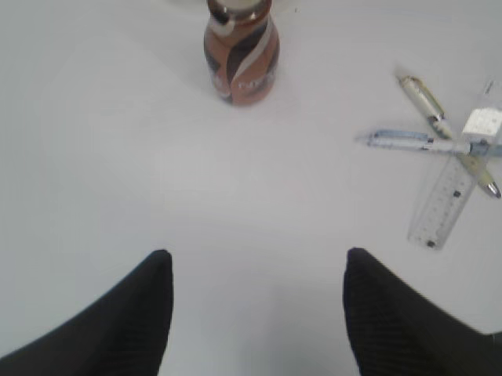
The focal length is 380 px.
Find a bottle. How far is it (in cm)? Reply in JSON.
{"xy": [241, 37], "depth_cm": 23.7}
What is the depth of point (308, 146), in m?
0.355
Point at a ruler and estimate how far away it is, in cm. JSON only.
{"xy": [456, 184], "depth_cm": 34.2}
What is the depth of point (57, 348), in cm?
6.9
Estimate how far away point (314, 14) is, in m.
0.370
